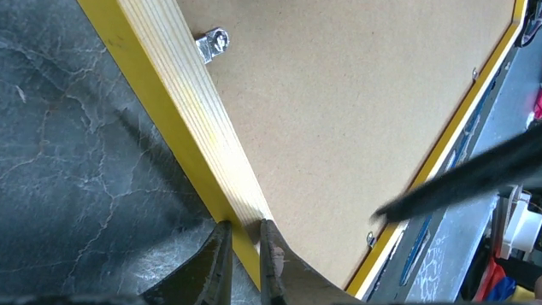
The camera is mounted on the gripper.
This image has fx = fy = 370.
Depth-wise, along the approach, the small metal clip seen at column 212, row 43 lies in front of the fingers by 0.03 metres.
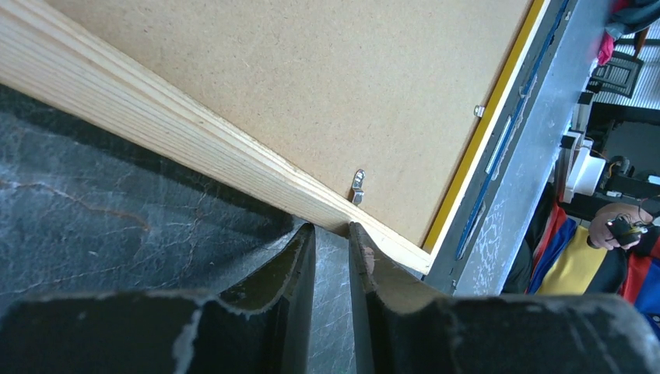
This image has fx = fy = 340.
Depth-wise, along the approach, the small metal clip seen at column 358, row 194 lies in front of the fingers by 0.02 metres.
